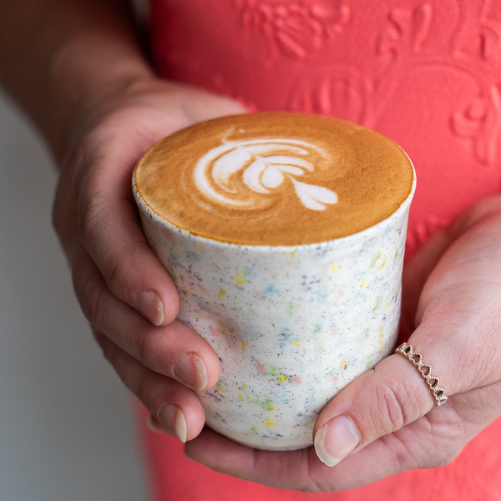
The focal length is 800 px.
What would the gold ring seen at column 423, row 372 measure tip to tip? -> 2.1 cm
